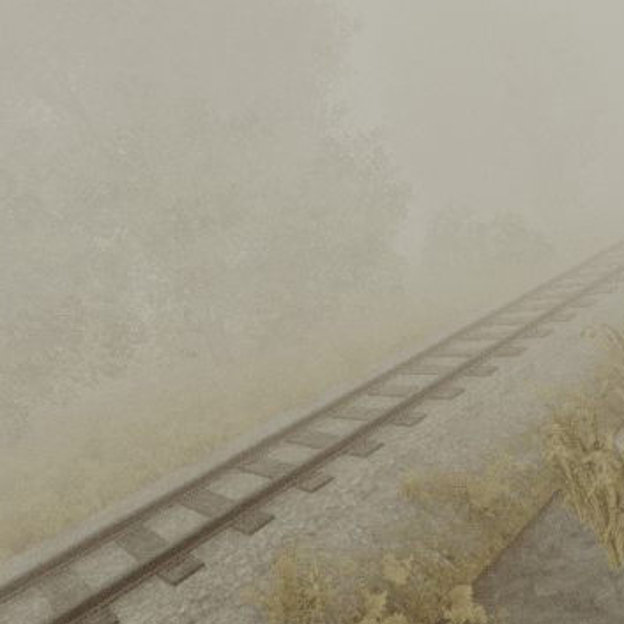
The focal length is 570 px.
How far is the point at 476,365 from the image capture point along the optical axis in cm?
1023

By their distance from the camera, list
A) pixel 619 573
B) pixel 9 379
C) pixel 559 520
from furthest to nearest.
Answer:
pixel 9 379
pixel 559 520
pixel 619 573

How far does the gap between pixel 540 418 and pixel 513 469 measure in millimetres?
1256

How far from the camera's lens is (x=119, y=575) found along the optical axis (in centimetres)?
637

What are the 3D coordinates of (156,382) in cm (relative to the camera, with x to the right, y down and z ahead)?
(-558, 252, 2063)

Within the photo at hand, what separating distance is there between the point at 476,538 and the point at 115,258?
1537cm

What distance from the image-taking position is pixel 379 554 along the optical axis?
6059 millimetres

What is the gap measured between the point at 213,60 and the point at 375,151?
7035 millimetres

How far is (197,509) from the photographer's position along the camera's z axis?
7895mm

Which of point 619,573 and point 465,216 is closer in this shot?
point 619,573

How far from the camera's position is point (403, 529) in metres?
6.36

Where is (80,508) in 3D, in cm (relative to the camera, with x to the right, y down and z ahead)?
(-423, 358, 1062)

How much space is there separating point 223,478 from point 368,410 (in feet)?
8.57

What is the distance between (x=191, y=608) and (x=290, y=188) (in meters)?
16.9

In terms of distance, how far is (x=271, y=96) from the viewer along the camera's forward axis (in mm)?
21740

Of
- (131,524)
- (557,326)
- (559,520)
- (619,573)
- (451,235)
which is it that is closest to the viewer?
(619,573)

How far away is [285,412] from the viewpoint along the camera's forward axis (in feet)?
38.6

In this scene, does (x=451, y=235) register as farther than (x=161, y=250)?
Yes

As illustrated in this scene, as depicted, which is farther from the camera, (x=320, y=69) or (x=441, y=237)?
(x=441, y=237)

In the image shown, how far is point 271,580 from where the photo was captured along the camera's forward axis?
6.07 m

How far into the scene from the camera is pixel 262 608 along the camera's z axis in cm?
526

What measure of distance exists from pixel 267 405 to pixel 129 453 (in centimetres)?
314
